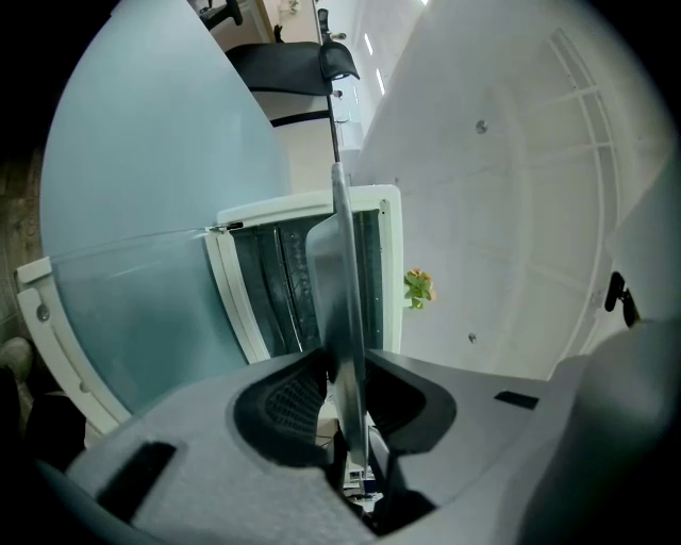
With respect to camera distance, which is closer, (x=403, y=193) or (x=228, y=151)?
(x=228, y=151)

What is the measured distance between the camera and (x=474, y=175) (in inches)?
80.96

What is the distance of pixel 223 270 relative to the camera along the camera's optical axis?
19.1 cm

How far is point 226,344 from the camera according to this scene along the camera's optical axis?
0.20 meters

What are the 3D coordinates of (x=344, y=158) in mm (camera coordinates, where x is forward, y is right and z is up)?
(4851, 160, 3846)

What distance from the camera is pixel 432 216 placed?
11.050ft

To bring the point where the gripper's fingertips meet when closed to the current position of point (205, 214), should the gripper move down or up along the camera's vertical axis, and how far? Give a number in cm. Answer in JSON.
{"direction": "up", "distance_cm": 13.5}

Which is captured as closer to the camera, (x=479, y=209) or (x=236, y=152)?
(x=236, y=152)

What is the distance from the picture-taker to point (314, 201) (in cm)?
18.5

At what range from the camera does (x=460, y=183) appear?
2403 millimetres

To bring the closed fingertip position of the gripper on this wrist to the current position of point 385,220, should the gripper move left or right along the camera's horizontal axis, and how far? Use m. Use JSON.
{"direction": "right", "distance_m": 0.051}

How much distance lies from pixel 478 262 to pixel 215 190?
11.615 feet

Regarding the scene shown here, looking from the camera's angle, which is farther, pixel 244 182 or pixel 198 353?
pixel 244 182

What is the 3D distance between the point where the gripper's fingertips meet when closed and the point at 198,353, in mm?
197

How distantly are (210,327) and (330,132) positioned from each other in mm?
905

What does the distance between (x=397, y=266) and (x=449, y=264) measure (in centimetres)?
375.8

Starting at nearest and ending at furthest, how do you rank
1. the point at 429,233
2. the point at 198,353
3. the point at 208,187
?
the point at 198,353
the point at 208,187
the point at 429,233

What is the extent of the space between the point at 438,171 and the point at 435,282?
8.404 feet

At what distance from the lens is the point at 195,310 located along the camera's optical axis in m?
0.16

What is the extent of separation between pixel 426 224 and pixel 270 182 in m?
4.05

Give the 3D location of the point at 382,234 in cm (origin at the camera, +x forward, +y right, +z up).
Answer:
(20.4, 5.6, 4.7)

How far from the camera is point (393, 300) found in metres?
0.22

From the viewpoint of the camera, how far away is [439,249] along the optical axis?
3.37 meters

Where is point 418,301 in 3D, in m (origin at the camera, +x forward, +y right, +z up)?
(0.359, 0.190, -0.076)

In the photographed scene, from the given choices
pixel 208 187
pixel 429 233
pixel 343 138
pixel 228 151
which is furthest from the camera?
pixel 343 138

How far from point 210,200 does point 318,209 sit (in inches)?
6.94

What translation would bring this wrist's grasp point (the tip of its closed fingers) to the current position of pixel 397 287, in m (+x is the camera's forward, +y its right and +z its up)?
(0.107, 0.073, 0.028)
